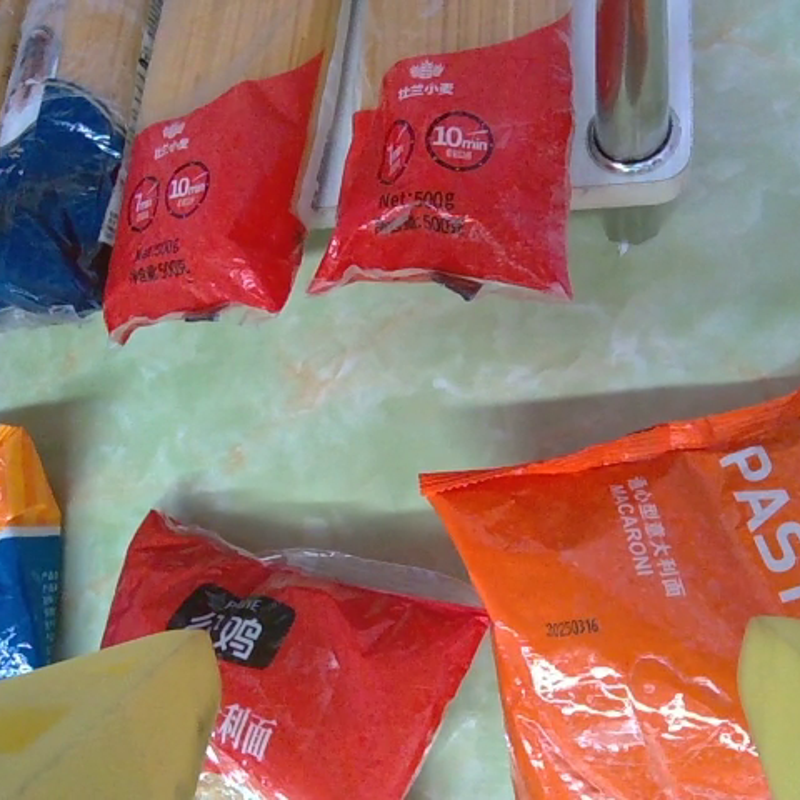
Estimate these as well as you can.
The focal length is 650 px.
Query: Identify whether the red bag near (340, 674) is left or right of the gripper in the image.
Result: Left, I think.
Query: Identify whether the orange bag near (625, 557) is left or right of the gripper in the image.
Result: Right, I think.
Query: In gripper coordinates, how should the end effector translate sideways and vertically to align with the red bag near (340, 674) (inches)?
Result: It's 1.8in to the left and 4.1in down in the gripper's frame.
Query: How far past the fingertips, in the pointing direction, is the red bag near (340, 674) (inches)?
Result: 3.6in ahead.
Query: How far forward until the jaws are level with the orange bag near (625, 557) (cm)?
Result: That'd be 9.7cm.
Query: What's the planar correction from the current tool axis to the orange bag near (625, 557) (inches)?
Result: You'd move 1.9in to the right and 2.3in down.
